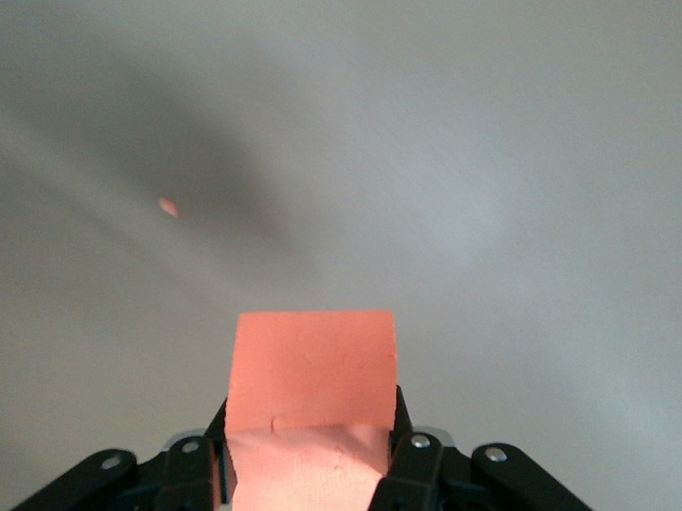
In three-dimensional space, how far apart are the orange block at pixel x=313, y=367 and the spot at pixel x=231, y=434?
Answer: roughly 3.8 cm
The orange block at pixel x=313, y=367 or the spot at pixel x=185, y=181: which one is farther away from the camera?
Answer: the spot at pixel x=185, y=181
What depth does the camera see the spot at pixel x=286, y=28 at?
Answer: roughly 30.6 cm
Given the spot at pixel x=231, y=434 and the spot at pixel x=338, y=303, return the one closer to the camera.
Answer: the spot at pixel x=231, y=434
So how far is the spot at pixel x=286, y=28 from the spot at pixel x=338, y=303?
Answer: roughly 23.0 cm
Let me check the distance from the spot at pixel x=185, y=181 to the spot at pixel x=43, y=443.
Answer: roughly 31.7 cm
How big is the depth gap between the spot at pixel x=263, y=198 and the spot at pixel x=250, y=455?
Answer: roughly 21.1 cm
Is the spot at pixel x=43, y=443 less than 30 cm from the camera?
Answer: no
